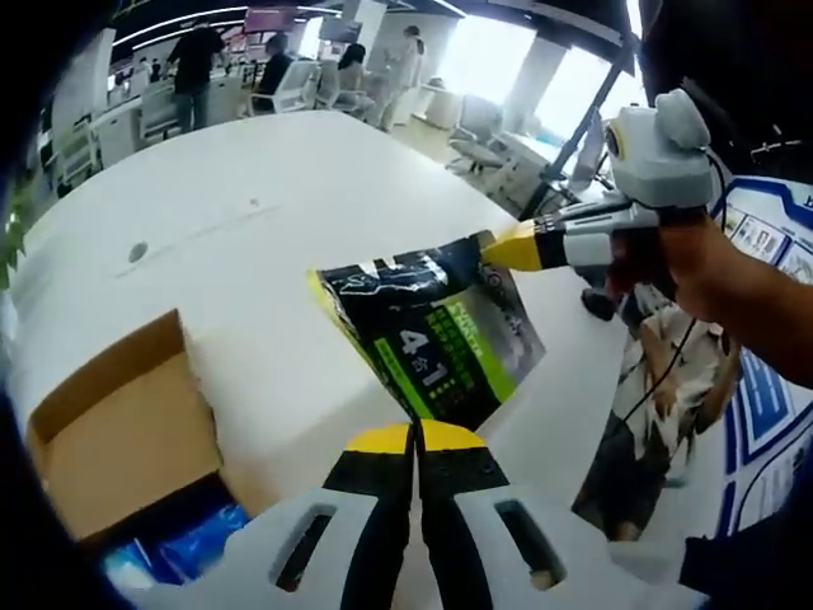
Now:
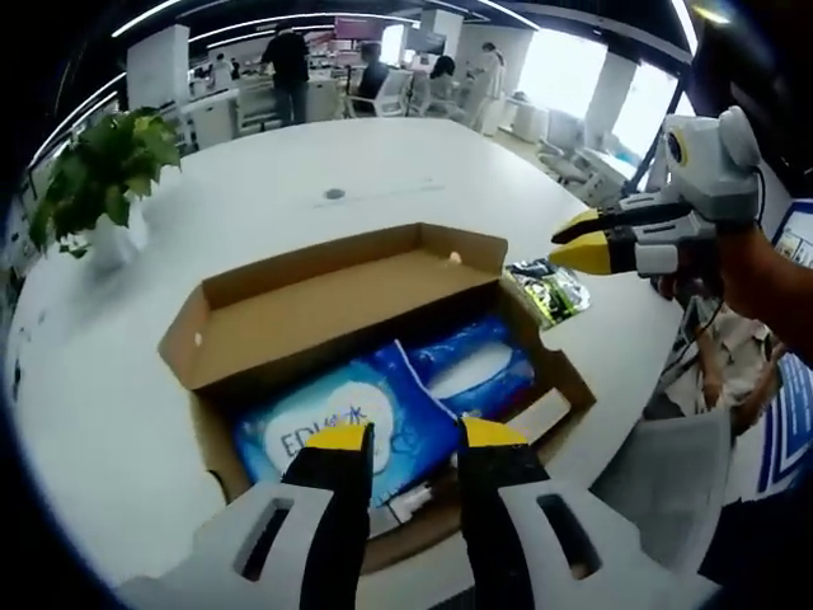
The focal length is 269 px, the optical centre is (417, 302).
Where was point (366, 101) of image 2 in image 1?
[265, 97]
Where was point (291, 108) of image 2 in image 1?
[192, 112]
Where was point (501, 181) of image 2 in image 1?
[365, 183]
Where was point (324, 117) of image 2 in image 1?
[224, 119]
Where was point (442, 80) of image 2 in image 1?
[352, 70]
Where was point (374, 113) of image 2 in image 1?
[272, 110]
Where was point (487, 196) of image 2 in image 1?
[331, 212]
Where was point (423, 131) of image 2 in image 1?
[289, 128]
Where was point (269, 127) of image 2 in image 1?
[169, 136]
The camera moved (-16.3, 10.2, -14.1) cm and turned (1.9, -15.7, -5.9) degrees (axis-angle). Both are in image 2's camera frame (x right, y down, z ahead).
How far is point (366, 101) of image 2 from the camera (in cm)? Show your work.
Match in image 1: (265, 97)
Lens distortion: too large to triangulate
Estimated depth ≈ 191.6 cm
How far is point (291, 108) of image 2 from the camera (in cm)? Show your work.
Match in image 1: (192, 112)
Lens distortion: too large to triangulate
Estimated depth ≈ 191.4 cm
